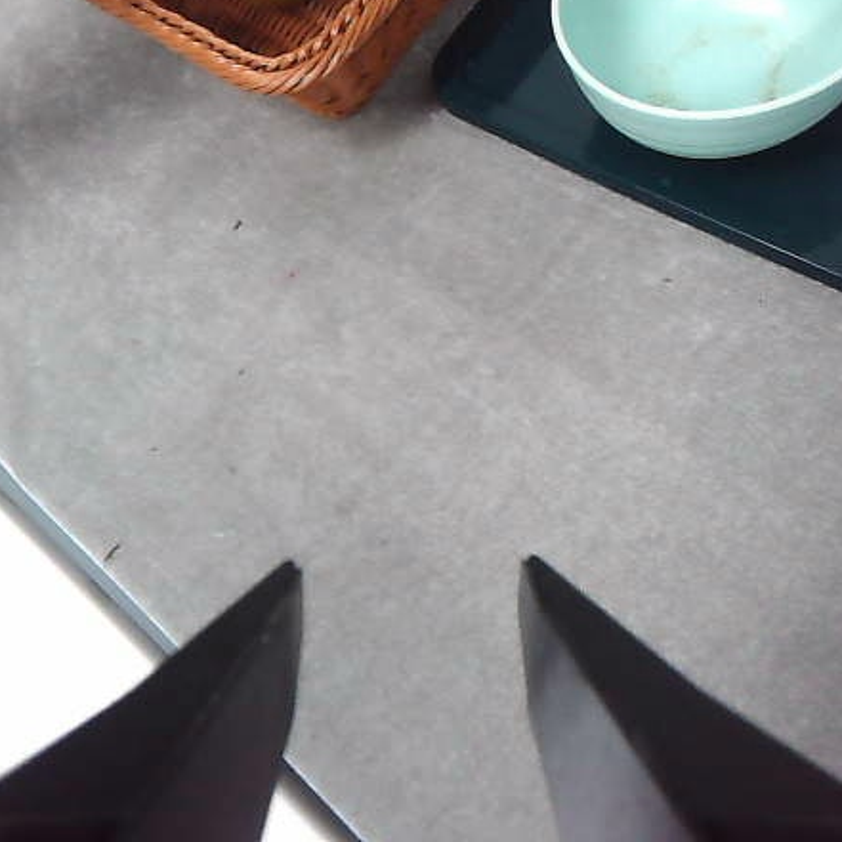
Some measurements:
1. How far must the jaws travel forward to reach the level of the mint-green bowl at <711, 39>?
28.0 cm
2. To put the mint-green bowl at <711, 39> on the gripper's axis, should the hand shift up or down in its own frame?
up
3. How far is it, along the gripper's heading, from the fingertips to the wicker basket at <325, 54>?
26.6 cm
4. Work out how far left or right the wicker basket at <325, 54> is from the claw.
left by 3.3 cm
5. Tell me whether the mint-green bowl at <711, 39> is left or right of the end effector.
right
